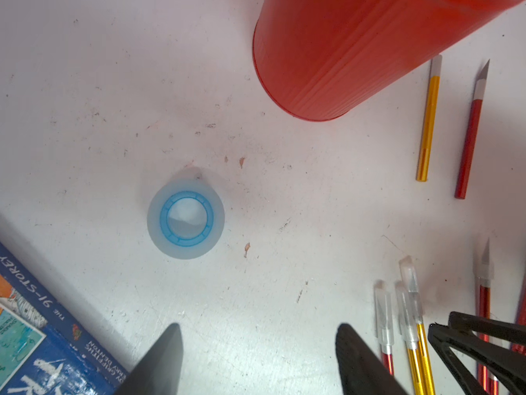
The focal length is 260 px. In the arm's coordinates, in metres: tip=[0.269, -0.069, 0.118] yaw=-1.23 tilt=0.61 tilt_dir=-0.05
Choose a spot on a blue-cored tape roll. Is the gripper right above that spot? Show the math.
Blue-cored tape roll: at (184, 215)
Spot straight below the gripper: (222, 277)
Offset right in the picture ~ -0.027 m
Offset up in the picture ~ 0.044 m
Picture right, in the arm's axes = (cos(yaw), sin(yaw)) = (cos(-1.23), sin(-1.23)) = (0.334, -0.942)
Picture up, in the arm's axes = (-sin(yaw), cos(yaw)) = (0.942, 0.334)
Move = offset right * picture right + offset up * picture up = -0.027 * (0.334, -0.942) + 0.044 * (0.942, 0.334) = (0.032, 0.040) m
Target = tip + move = (0.269, -0.069) + (0.032, 0.040) = (0.301, -0.029) m
Length of the move = sqrt(0.032**2 + 0.040**2) = 0.051 m
Lined up (within 0.02 m)? 0.051 >= 0.02, so no
